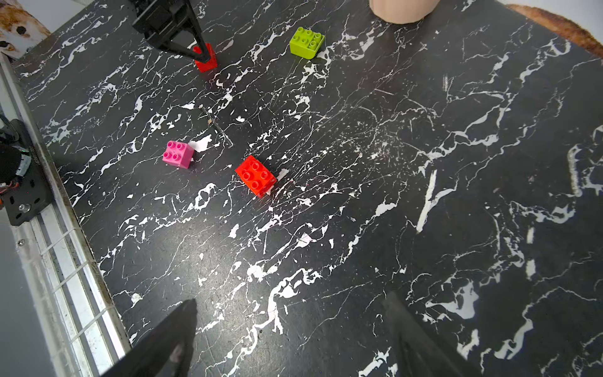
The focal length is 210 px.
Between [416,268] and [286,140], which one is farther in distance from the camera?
[286,140]

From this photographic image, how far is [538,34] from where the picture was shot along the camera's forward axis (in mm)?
310

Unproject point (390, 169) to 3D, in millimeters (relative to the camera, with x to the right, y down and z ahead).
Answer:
(132, -27, 287)

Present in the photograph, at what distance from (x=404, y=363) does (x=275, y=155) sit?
26.7cm

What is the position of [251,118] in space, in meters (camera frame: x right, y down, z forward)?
(-0.067, -0.108, 0.337)

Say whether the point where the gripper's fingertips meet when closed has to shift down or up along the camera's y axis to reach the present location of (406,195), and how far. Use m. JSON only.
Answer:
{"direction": "up", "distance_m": 0.045}

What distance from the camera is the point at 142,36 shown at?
41.9 centimetres

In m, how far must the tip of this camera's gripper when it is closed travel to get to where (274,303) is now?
0.187

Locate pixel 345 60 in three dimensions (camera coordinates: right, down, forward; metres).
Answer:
(0.084, -0.197, 0.342)

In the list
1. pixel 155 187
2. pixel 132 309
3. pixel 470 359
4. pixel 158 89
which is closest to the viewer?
pixel 470 359

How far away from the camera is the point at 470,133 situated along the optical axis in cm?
28.6

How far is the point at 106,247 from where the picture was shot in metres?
0.313

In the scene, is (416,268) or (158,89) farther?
(158,89)

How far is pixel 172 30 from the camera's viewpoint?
0.896ft

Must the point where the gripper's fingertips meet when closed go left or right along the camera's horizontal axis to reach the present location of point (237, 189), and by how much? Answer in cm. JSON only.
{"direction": "left", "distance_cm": 8.3}

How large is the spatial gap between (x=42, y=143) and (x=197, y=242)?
363 millimetres

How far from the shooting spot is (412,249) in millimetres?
259

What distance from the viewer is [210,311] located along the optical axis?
271 mm

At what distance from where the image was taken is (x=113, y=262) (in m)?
0.305

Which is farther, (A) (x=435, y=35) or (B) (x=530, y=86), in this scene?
(A) (x=435, y=35)

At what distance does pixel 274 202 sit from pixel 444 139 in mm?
248

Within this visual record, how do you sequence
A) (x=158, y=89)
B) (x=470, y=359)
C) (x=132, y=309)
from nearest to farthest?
(x=470, y=359), (x=132, y=309), (x=158, y=89)

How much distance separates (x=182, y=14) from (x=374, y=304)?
40.6 cm

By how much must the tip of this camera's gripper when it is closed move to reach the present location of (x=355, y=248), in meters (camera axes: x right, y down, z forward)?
(0.078, 0.016, 0.172)

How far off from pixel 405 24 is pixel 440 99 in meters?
0.139

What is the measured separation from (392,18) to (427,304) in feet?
1.273

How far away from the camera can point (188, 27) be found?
280mm
